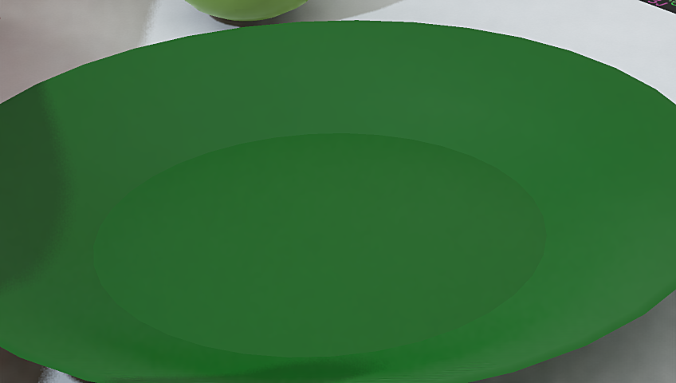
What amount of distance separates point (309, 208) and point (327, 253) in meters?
0.028

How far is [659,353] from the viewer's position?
1.293 feet

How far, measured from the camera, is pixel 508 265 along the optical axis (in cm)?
42.8

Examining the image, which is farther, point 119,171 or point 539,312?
point 119,171

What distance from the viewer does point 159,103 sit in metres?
0.511

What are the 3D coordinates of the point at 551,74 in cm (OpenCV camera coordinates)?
(7.0, -3.8, 50.3)

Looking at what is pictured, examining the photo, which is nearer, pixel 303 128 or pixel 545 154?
pixel 545 154

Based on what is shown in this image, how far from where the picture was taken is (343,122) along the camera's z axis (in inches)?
20.13

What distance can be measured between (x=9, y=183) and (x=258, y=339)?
0.106 m

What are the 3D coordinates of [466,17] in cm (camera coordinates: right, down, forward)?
(5.1, -6.8, 60.5)

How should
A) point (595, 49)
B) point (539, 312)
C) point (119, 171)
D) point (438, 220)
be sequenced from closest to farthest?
point (539, 312)
point (438, 220)
point (119, 171)
point (595, 49)

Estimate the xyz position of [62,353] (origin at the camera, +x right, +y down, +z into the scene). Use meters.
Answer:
(-0.066, 0.039, 0.367)

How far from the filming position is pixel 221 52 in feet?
1.739

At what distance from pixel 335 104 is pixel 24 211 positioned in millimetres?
118

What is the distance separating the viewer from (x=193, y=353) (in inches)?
15.39

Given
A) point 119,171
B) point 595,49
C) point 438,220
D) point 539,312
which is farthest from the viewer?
point 595,49

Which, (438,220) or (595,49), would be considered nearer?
(438,220)

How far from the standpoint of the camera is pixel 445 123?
0.504 metres

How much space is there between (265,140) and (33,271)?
0.357ft

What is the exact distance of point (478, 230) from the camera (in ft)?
1.464

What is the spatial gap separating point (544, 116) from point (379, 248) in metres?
0.085

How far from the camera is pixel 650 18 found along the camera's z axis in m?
0.597

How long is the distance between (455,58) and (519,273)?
11.9 cm
